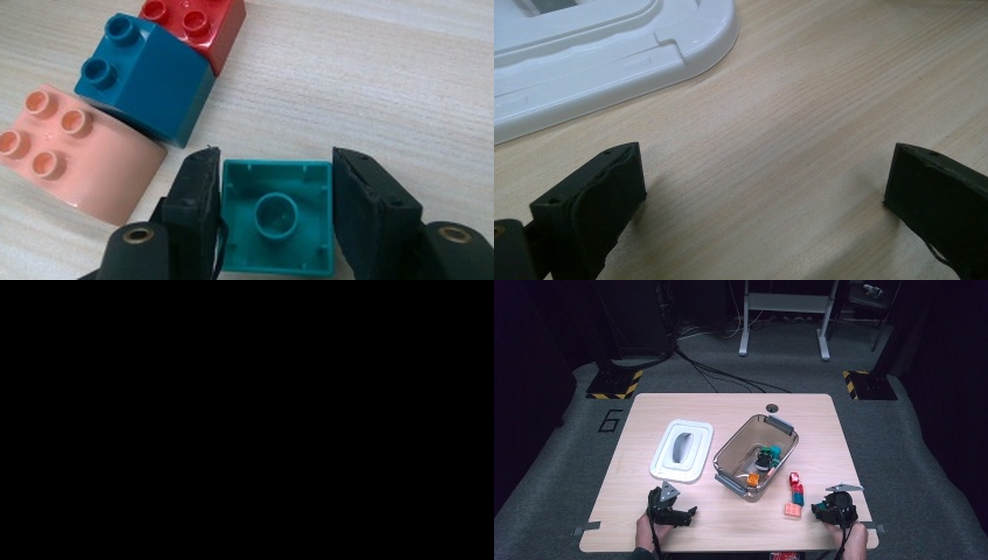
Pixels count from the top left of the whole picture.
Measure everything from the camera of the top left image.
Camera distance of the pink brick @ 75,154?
11.6 centimetres
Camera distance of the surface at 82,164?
11.5 centimetres
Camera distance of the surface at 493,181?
11.9 centimetres
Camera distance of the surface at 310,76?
13.8 centimetres
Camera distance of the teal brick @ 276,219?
9.4 centimetres
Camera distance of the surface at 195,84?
12.6 centimetres
